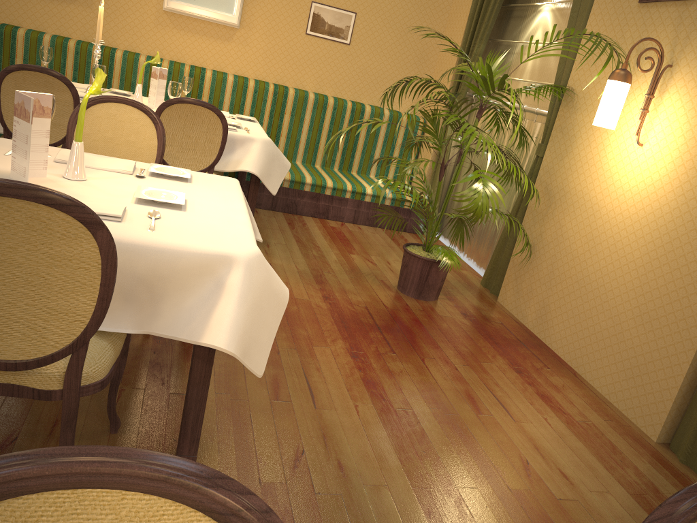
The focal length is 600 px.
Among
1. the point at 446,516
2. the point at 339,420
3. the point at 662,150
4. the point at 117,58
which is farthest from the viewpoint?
the point at 117,58

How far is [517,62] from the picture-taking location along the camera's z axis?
16.3 feet

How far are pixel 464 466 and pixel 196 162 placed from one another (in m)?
2.40

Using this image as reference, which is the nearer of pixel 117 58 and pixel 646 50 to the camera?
pixel 646 50

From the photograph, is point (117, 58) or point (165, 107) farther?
point (117, 58)

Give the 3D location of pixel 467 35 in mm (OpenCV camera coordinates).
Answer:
(1066, -2019, 5384)

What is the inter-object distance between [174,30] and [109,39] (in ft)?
1.85

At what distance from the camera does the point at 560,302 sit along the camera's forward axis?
3.66 m

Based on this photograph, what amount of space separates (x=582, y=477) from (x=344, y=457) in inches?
39.2

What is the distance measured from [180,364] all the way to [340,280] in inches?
63.6

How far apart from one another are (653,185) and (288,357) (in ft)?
6.66

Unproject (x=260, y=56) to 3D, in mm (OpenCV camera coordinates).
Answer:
(-820, -1909, 5616)

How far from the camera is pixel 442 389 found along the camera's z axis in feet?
9.39

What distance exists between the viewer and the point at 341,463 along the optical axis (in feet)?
7.08

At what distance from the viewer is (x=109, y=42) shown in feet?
17.4

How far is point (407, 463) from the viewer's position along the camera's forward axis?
2247mm

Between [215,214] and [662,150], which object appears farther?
[662,150]

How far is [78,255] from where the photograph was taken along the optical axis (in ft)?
4.43

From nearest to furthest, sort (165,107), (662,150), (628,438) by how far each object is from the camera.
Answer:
1. (628,438)
2. (662,150)
3. (165,107)

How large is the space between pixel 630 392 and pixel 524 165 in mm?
2083

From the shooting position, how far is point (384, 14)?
18.8 feet

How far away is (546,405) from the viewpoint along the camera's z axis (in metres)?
2.95

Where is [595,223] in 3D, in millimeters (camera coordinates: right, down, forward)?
(1413, -216, 3447)
